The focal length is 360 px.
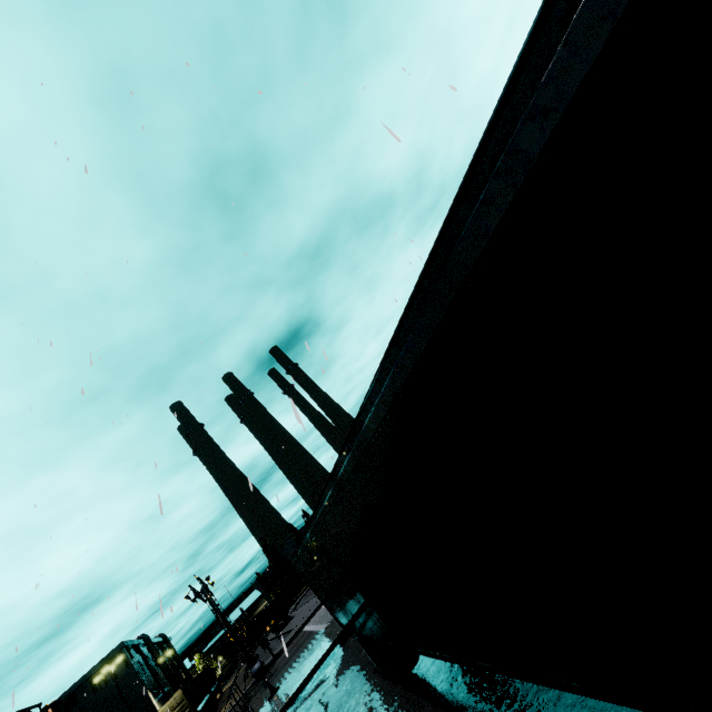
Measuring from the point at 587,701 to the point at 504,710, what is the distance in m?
1.61

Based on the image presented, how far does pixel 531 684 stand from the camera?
209 inches

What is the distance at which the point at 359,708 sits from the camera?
971 centimetres

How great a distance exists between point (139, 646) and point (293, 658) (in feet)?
190

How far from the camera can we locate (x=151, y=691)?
181 ft

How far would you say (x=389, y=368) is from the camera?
102 inches

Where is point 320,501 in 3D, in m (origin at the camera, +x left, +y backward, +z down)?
(0.56, -5.68, 2.32)

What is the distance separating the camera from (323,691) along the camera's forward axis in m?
13.1

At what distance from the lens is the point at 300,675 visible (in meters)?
16.5

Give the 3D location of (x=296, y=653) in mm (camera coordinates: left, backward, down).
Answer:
(4154, -24844, 20768)

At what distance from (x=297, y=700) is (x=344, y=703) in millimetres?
6228

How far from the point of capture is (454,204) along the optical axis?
5.13 ft

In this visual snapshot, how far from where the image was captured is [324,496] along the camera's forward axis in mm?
5426

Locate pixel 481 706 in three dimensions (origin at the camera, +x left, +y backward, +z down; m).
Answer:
(-2.05, -5.82, 5.74)

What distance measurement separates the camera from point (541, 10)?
3.49 ft

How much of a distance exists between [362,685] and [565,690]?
35.0ft

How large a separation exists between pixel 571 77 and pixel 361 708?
13.5m
